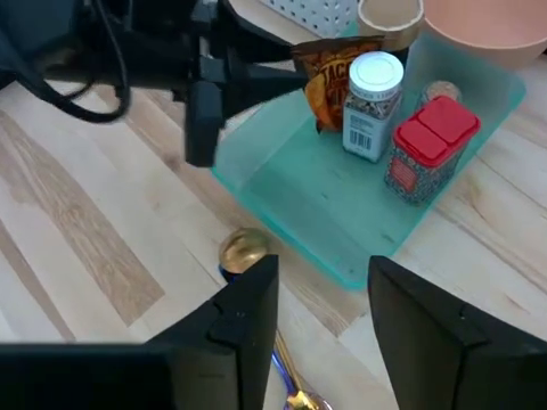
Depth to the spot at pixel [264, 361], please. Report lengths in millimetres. 84 mm
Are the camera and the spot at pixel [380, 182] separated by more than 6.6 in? yes
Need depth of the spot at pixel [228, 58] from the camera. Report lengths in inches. 10.3 in
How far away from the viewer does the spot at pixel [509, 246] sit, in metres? 0.335 m
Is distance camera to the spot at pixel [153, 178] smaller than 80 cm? yes
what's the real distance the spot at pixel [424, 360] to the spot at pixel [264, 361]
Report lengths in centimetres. 3.5 cm
